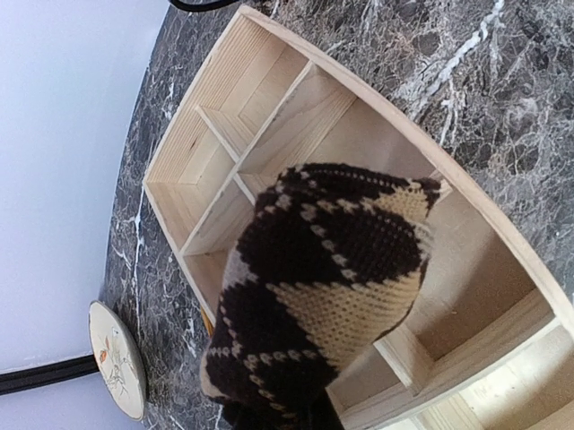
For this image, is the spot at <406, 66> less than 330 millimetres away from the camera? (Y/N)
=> Y
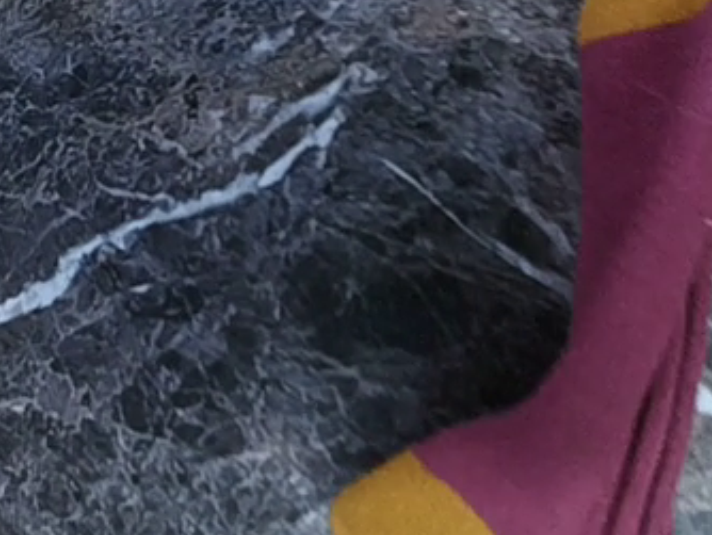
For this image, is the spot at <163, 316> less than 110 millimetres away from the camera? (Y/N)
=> N
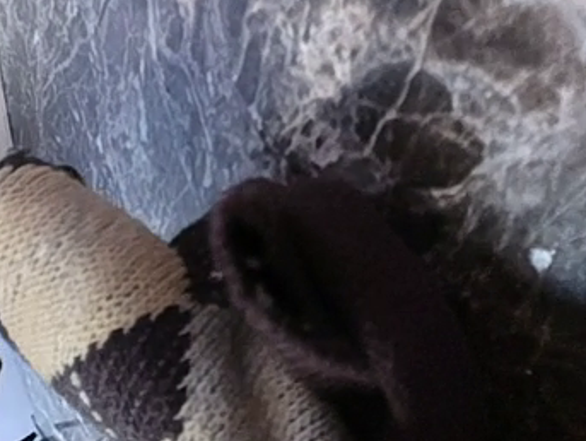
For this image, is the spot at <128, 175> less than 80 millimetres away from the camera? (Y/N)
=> N
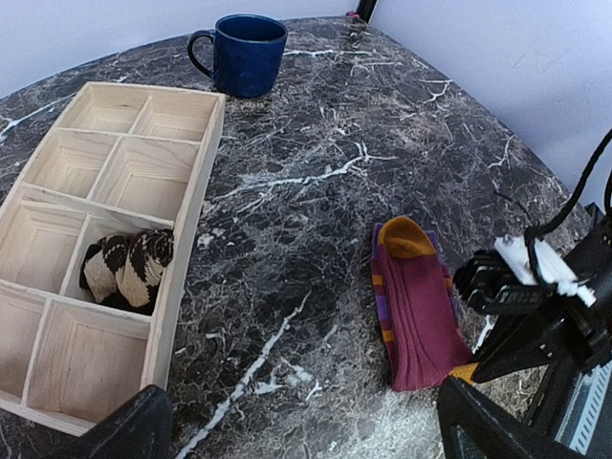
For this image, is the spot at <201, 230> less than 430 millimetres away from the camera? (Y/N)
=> Y
